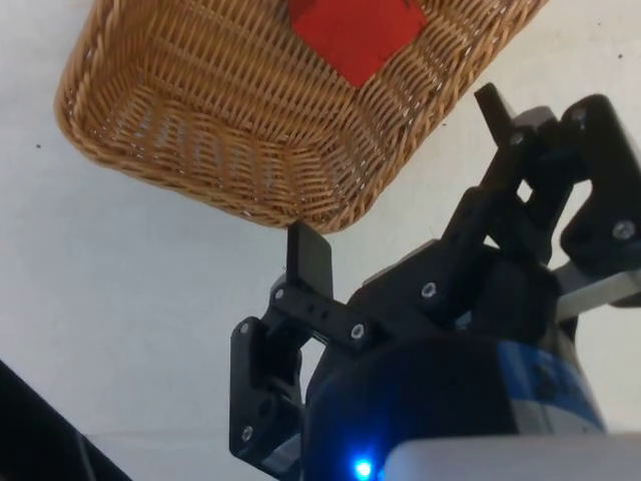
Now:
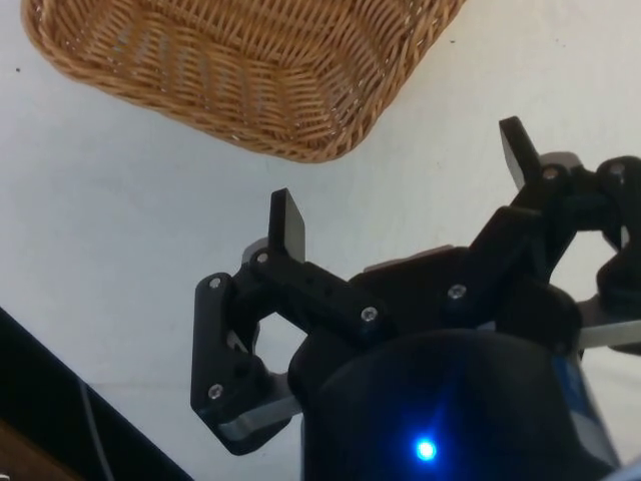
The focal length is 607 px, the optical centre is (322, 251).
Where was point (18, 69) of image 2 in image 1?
[38, 146]
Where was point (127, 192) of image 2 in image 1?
[135, 256]
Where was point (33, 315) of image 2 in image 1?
[35, 370]
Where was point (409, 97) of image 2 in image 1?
[404, 171]
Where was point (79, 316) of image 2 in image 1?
[80, 370]
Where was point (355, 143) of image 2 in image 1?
[357, 217]
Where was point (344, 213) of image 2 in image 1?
[341, 274]
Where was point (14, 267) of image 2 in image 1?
[20, 325]
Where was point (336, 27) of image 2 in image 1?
[339, 114]
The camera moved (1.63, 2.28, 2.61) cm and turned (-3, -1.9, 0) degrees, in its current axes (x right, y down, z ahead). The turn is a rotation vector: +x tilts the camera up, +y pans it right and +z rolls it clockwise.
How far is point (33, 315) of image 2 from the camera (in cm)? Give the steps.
In image 1: (35, 370)
Lens distortion: small
Corrected for the turn = (35, 370) rotated by (3, 1.9, 0) degrees = (62, 336)
Shift in x = 62 − 33 = 29 px
Pixels from centre = 62 − 322 = -260 px
Depth = (focal length × move right − pixels from centre × move ahead) / shift = (607 × 1.63 − (-260) × 2.61) / 29 = (989.41 − (-678.6)) / 29 = 1668.01 / 29 = 57.5 cm
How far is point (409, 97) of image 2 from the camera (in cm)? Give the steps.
In image 1: (404, 171)
Lens distortion: small
Corrected for the turn = (404, 171) rotated by (3, 1.9, 0) degrees = (425, 138)
Shift in y = 138 − 97 = 41 px
Pixels from centre = 138 − 251 = -113 px
Depth = (focal length × move down − pixels from centre × move ahead) / shift = (607 × 2.28 − (-113) × 2.61) / 41 = (1383.96 − (-294.93)) / 41 = 1678.89 / 41 = 40.9 cm
